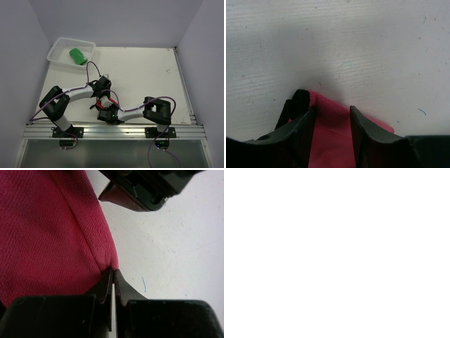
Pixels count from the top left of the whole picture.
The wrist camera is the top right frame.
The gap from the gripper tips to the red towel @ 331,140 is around 2.3 inches.
